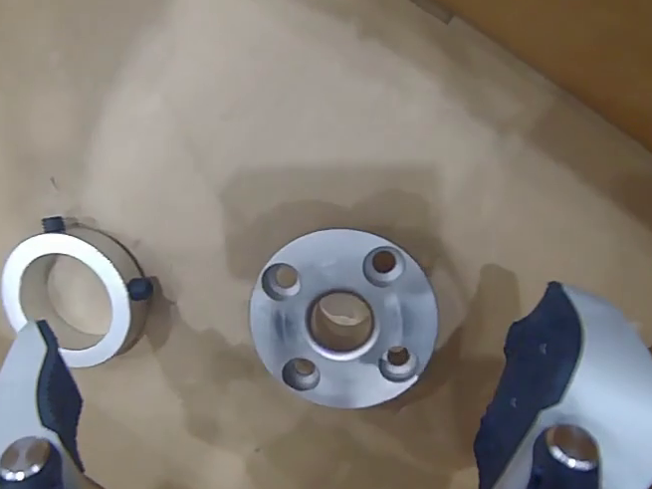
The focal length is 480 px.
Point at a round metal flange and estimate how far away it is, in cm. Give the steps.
Pixel: (344, 317)
Opposite edges: (250, 318), (438, 318)
Apparent size = 438 − 250 = 188 px
Real size ≈ 5.6 cm
Depth = focal length × real size ÷ apparent size = 480 × 5.6 ÷ 188 = 14.3 cm
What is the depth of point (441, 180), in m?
0.146
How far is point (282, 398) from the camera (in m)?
0.176
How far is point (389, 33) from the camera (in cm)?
13.6
